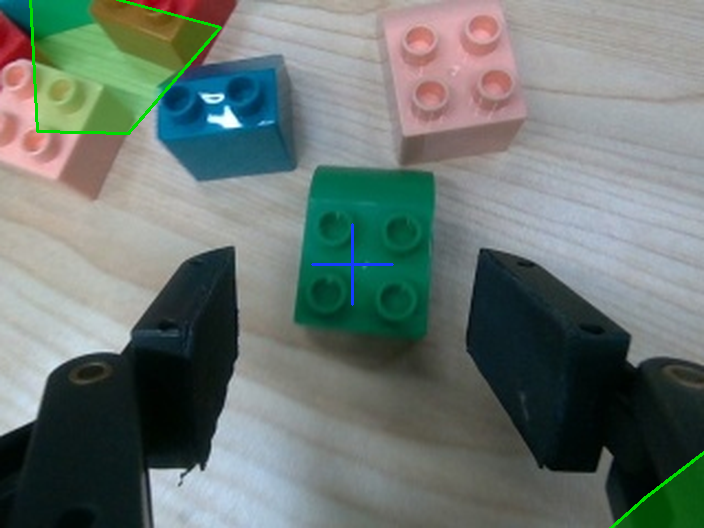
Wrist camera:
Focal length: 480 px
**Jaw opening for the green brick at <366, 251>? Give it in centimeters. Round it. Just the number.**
3

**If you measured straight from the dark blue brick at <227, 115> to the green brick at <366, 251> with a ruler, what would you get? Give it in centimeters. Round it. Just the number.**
5

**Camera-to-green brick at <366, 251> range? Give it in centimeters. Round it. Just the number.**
12

